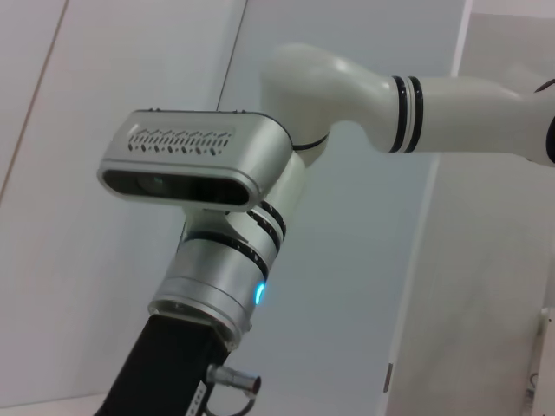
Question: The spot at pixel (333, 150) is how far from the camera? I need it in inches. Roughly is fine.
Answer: Close to 34 in.

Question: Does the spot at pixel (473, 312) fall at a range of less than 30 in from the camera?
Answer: No.

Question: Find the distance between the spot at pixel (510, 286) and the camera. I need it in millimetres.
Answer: Its depth is about 1653 mm.

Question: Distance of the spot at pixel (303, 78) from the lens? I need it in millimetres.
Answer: The spot at pixel (303, 78) sits about 424 mm away.

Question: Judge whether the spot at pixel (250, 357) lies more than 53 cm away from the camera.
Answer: Yes.

